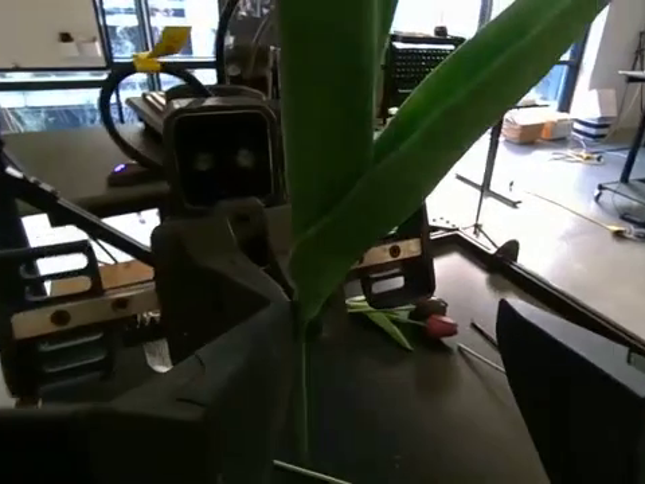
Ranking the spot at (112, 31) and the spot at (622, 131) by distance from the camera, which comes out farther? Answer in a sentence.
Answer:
It's the spot at (622, 131).
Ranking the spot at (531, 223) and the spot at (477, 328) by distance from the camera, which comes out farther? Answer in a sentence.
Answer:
It's the spot at (531, 223).
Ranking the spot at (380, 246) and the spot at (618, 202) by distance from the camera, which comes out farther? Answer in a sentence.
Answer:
It's the spot at (618, 202).
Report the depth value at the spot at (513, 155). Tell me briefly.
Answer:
Roughly 440cm from the viewpoint.
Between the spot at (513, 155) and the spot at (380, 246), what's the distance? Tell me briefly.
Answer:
~471cm
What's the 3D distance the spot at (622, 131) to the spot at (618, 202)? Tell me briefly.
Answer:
Best guess: 204cm.
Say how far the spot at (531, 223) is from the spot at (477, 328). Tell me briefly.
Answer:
roughly 272cm
